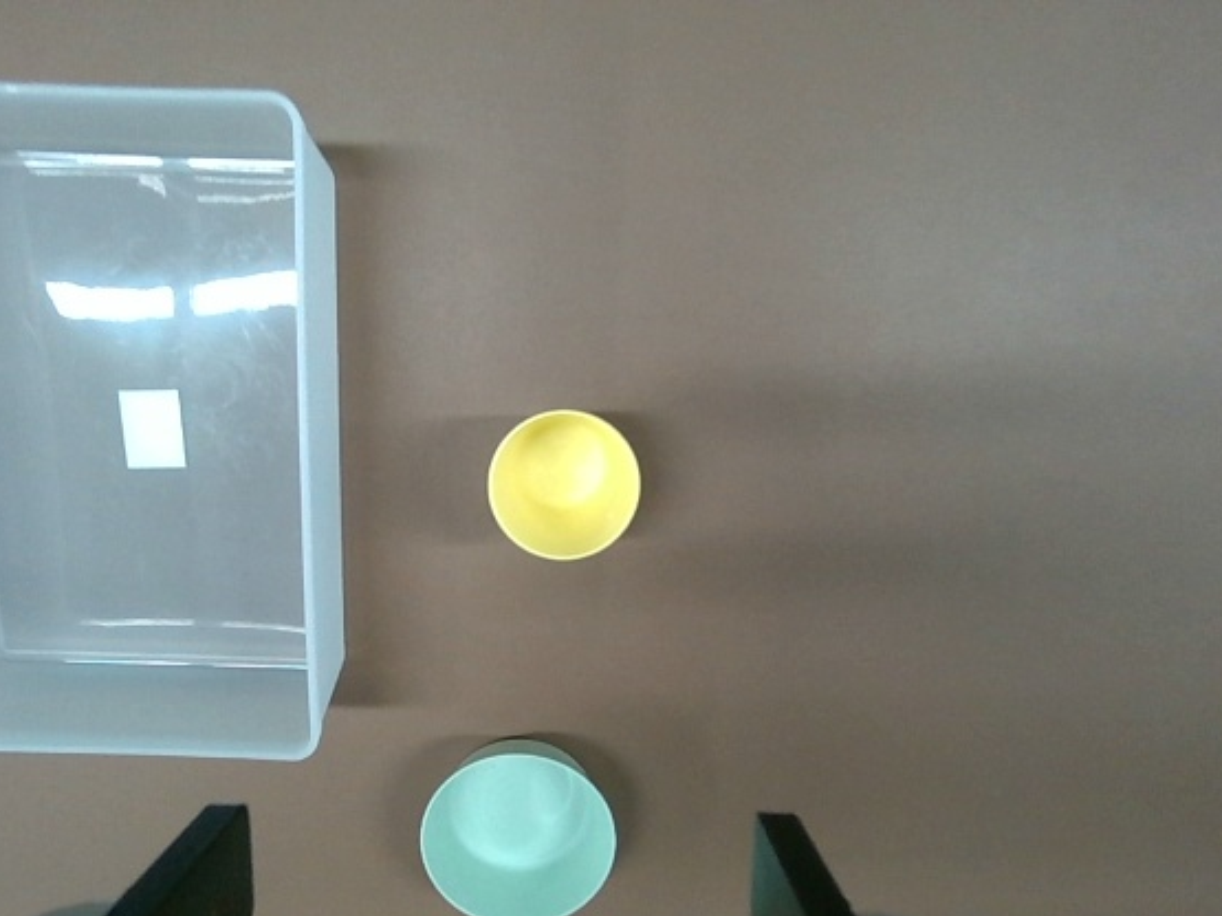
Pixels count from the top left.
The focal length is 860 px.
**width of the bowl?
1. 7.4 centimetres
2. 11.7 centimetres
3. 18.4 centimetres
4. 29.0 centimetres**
2

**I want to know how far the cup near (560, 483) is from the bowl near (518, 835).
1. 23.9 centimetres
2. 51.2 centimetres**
1

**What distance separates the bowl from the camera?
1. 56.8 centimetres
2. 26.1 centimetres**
1

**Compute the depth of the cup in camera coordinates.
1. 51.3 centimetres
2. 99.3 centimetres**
1

